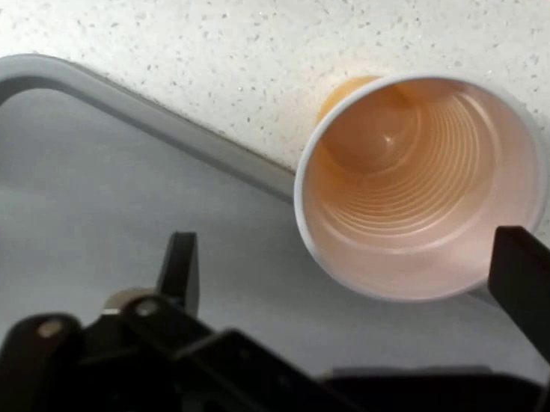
Tell me which of the spot at pixel <365, 237> and the grey tray at pixel <72, 204> sits nearer to the lens. Tell me briefly.
Answer:
The spot at pixel <365, 237> is nearer the lens.
What distance separates the spot at pixel <396, 330> from the grey tray at pixel <72, 204>? Roughly is fine. Tell me briefly.
Answer:
Roughly 0.22 m.
Judging from the image, how far is the spot at pixel <191, 393> from the spot at pixel <352, 360>? Roughly is fine. Tell me briefly.
Answer:
0.29 m
How distant is the spot at pixel <365, 237> from the spot at pixel <248, 102>? Roughly is fine. Tell me briefly.
Answer:
About 0.10 m, straight-line.
